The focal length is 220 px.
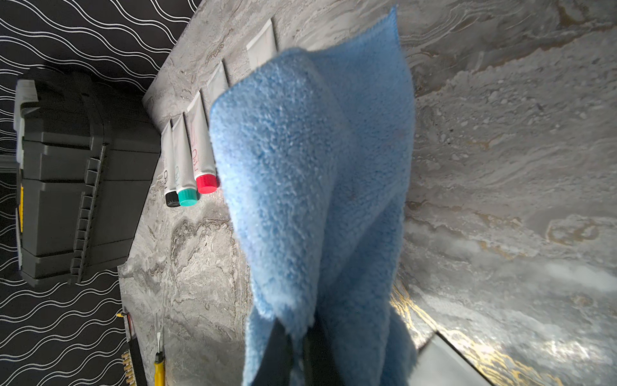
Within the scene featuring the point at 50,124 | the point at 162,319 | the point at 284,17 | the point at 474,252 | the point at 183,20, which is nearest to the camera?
the point at 474,252

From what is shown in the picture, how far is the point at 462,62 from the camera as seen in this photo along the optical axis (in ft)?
0.535

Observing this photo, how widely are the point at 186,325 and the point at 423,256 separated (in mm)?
450

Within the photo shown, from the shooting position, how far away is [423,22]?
0.583 feet

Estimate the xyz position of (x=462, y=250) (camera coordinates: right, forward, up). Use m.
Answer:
(0.125, 0.166, -0.043)

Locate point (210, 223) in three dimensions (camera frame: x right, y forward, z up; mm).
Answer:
(-152, 363, -52)

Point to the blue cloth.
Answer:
[300,167]

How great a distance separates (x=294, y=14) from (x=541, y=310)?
33.3 centimetres

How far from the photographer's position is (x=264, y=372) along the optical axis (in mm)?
62

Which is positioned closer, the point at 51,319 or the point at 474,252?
the point at 474,252

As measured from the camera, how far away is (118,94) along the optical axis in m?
0.479

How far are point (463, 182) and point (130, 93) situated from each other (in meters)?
0.675

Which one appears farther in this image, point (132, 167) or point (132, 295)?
point (132, 295)

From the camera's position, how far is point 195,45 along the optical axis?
1.235 feet

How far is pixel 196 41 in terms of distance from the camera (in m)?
0.375

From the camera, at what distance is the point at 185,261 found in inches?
16.44

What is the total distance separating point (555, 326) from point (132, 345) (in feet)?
2.706

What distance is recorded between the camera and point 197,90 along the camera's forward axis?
0.377m
